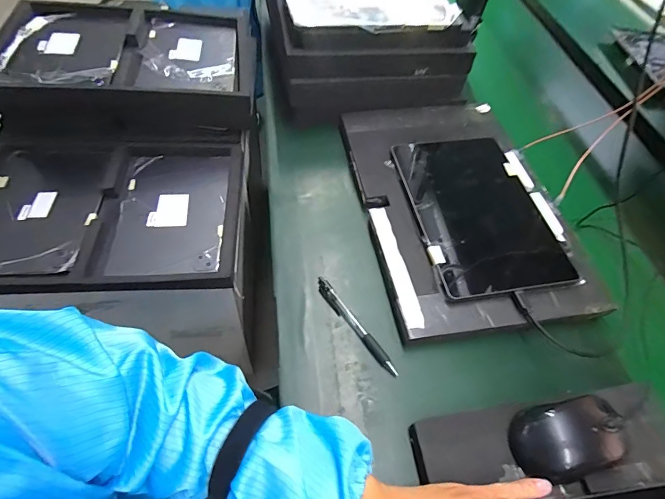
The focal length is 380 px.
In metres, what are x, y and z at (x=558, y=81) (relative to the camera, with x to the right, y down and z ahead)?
(1.038, -0.772, 1.734)

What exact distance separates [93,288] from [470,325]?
509 mm

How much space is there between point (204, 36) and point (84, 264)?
0.509 meters

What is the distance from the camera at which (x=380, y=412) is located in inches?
15.33

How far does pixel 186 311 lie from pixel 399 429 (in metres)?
0.486

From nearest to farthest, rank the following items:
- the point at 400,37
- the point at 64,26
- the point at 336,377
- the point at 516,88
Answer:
the point at 336,377
the point at 400,37
the point at 64,26
the point at 516,88

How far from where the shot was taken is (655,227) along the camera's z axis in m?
0.705

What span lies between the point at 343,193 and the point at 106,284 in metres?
0.362

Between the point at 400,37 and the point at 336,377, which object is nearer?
the point at 336,377

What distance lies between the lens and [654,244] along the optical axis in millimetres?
704

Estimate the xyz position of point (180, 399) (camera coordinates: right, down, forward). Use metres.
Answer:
(-0.121, 0.120, 0.302)

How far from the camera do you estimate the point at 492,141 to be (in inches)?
22.70

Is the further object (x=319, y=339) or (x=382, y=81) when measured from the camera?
(x=382, y=81)

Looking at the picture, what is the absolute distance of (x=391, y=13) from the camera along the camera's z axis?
666 millimetres

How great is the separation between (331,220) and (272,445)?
0.304m

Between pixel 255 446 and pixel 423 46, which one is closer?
pixel 255 446

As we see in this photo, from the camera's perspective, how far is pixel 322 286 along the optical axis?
1.492ft

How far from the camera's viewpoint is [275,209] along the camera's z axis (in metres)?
0.511

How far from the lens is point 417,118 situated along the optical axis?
2.016 ft

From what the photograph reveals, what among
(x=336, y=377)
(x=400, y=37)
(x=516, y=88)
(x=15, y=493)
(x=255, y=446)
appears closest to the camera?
(x=15, y=493)

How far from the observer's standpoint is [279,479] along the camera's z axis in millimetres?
282

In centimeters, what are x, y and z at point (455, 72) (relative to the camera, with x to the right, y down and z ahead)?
(19.8, -28.3, 60.6)

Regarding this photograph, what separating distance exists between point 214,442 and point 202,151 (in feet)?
1.807
